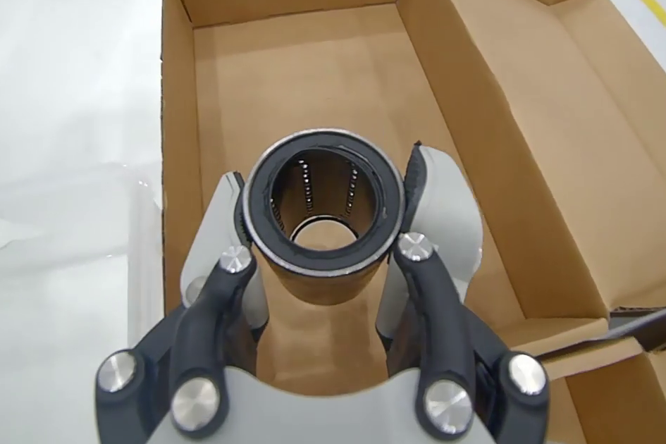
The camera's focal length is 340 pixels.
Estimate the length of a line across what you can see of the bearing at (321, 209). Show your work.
True size ≈ 5.1 cm
Endpoints: (277, 275), (367, 141)
Apparent size = √((367 − 277)² + (275 − 141)²) = 161 px
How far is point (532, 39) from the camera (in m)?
0.28
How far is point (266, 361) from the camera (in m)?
0.20
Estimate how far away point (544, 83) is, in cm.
24.9
